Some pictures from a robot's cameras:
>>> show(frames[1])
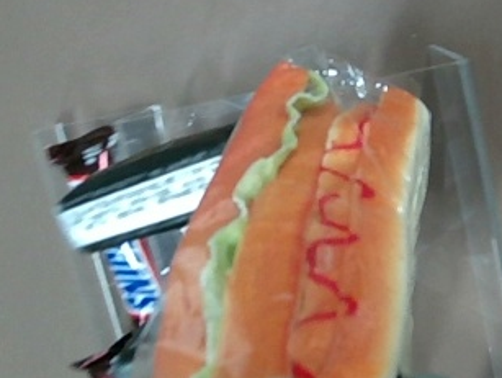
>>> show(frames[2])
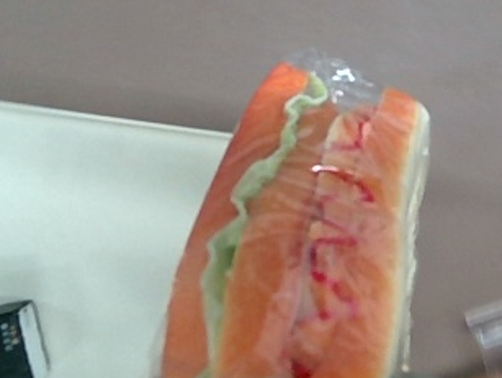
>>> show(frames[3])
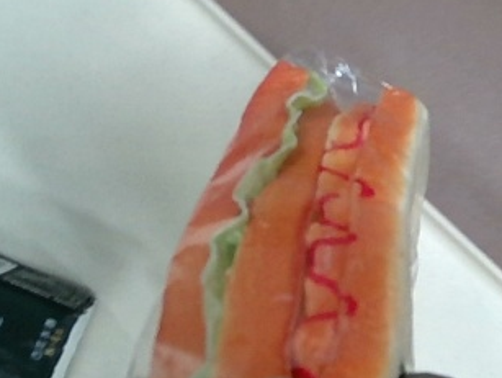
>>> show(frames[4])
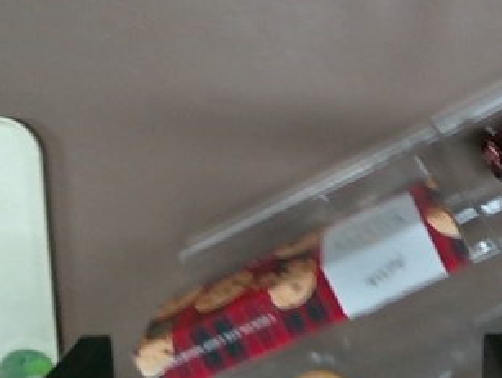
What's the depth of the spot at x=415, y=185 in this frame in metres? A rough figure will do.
0.50 m.

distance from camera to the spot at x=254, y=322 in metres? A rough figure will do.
0.44 m.

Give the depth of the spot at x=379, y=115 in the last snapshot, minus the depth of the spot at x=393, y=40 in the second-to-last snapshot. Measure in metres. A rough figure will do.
0.22 m.

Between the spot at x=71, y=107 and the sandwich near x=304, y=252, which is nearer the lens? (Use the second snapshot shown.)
The sandwich near x=304, y=252.

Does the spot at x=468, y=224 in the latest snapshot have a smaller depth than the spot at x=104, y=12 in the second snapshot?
No.

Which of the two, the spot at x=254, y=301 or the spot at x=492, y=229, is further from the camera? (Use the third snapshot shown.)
The spot at x=492, y=229.

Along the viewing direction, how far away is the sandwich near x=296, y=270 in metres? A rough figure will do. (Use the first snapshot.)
0.12 m.

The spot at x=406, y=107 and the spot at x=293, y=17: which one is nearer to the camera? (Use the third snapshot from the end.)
The spot at x=406, y=107.

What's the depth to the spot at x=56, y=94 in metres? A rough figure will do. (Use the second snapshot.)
0.46 m.

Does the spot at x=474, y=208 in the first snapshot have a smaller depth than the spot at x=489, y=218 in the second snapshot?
Yes.

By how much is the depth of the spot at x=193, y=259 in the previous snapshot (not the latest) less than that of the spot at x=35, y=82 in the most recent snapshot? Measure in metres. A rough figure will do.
0.42 m.

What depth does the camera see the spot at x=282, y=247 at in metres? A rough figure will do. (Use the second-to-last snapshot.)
0.12 m.

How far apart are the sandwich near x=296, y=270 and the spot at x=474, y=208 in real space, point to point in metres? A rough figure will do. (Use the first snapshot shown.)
0.27 m.

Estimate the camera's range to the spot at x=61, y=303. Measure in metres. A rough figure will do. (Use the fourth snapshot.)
0.58 m.

